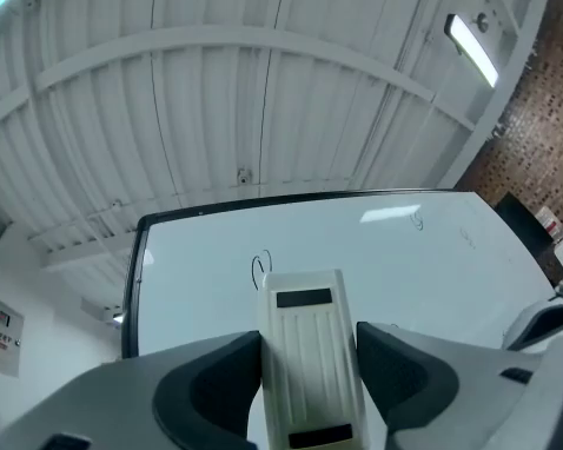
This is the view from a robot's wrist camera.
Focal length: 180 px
> What's farther from the viewpoint: point x=317, y=103 or the eraser at x=308, y=369?
point x=317, y=103
> Report the depth value at point x=375, y=137. Report lengths in feet.
5.2
> How far would I have to move to get from the eraser at x=308, y=369 to point x=344, y=118 in a straight line? Report lengths in feet.
5.7
> What's the depth of point x=150, y=179 in this frame? Report lengths in feet.
4.2
> What's the z-distance of point x=238, y=211 from the camera? Report lengths in feet.
0.9
> Please report the distance between the lens and point x=199, y=160. Report lengths in feet.
4.4
> What distance separates point x=344, y=118 from the camera? Report lengths in feet.
4.6
> What depth would a depth sensor at the camera report for point x=316, y=399? Report lengths in feet.
0.2
